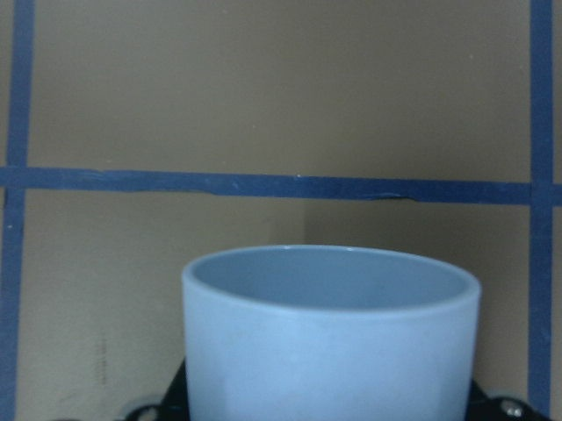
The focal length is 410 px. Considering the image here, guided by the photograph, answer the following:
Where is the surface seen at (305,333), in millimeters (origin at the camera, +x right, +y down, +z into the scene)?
(4, 27, 88)

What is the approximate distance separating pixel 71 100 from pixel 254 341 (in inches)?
5.91

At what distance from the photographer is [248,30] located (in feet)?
0.593

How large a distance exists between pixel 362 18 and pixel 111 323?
0.176 metres

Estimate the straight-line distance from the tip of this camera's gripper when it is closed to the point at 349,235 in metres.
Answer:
0.054

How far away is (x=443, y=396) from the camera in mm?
96

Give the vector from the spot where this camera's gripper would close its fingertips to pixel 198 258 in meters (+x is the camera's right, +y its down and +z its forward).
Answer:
(-0.050, -0.038, 0.020)

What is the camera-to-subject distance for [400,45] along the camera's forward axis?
17.8 centimetres

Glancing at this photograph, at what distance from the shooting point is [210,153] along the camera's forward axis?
0.593ft

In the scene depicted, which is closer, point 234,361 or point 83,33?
point 234,361

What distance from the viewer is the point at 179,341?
181mm

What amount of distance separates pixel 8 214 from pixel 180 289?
0.086m

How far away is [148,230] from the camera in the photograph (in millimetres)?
181

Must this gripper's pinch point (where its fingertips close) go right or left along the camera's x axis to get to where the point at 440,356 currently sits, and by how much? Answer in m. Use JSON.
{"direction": "right", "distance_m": 0.026}

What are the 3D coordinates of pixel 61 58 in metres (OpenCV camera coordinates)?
(-0.102, -0.068, 0.183)

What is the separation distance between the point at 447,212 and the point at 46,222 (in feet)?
0.586

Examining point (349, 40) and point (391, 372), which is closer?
point (391, 372)

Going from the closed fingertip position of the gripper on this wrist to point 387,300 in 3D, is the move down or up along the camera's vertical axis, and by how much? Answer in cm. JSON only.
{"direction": "up", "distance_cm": 2.6}

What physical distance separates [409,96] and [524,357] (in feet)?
0.410

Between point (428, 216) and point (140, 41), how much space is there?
0.150 m

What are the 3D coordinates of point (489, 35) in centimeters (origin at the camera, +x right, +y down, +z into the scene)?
(8.9, -7.6, 17.7)

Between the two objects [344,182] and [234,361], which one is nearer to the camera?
[234,361]

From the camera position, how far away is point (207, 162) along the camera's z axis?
18.1cm

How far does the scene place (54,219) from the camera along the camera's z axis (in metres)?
0.182

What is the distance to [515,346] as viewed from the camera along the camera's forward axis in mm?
176
